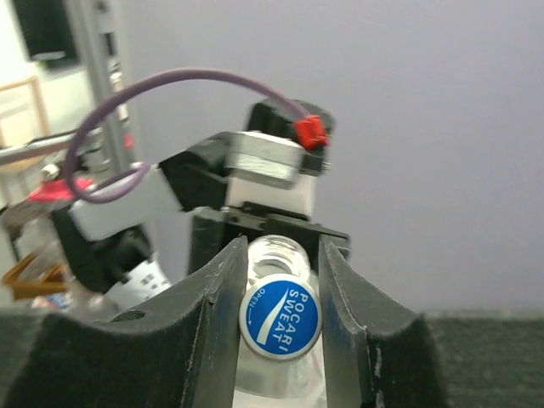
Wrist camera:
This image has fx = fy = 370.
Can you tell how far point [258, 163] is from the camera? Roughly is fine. 219 mm
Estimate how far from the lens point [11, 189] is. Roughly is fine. 3049 mm
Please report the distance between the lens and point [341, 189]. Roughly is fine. 702 mm
